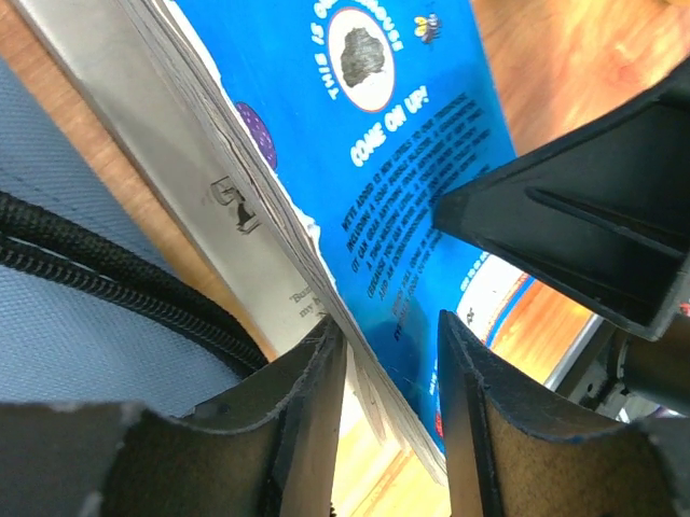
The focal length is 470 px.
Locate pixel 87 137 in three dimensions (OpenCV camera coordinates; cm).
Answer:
(-7.2, -3.4, 14.1)

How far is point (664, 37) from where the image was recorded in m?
0.270

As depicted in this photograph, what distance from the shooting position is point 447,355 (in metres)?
0.118

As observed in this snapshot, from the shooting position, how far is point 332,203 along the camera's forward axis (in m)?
0.138

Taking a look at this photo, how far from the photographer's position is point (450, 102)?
17.3 cm

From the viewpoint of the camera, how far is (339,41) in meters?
0.143

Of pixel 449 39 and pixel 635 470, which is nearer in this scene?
pixel 635 470

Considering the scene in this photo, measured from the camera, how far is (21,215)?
95 millimetres

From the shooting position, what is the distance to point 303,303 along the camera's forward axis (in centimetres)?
18.5

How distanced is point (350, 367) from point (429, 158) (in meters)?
0.081

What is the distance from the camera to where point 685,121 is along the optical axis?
0.356 feet

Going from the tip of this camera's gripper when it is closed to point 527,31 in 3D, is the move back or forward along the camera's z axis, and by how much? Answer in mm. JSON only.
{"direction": "forward", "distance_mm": 65}

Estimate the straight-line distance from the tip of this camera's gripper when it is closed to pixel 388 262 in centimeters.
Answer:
1.8

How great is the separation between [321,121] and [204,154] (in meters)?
0.041

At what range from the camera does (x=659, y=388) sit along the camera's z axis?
0.890ft

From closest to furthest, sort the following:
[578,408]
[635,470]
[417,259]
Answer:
[635,470] < [578,408] < [417,259]

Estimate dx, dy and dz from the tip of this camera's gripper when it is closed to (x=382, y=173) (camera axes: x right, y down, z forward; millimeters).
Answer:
(-3, -47, 9)

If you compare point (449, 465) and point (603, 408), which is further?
point (603, 408)

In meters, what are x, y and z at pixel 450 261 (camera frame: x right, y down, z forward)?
(0.042, 0.001, 0.180)

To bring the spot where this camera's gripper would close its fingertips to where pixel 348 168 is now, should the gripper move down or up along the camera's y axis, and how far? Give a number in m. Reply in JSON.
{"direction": "up", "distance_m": 0.047}

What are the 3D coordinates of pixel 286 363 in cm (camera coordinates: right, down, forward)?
(-1.2, 2.2, 9.9)

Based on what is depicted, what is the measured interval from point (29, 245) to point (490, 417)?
0.093 meters

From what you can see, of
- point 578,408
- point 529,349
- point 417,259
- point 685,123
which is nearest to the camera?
point 578,408

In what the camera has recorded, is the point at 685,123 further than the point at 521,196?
No

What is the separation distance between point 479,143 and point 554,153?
0.182 feet

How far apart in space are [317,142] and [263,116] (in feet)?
0.067
